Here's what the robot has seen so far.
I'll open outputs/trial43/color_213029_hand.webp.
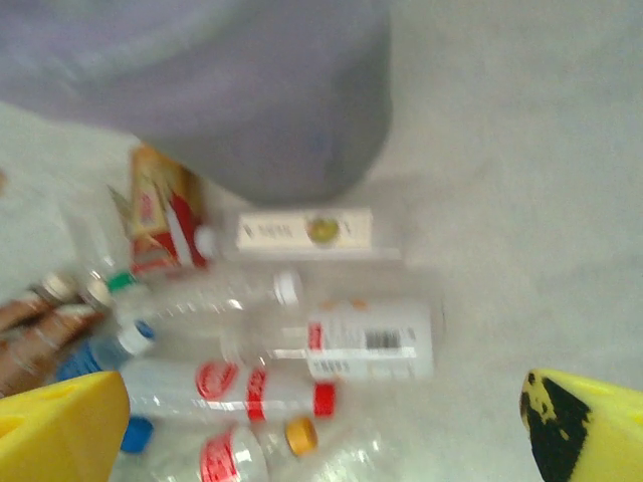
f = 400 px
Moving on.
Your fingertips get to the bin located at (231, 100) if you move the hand 4 centimetres to the left, 5 centimetres up and 13 centimetres forward.
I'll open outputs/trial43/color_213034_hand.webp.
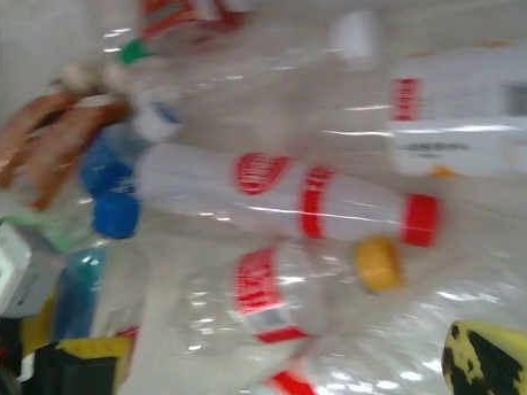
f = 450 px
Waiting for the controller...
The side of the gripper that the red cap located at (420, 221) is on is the right.
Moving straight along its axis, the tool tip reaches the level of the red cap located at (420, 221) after 15 centimetres.
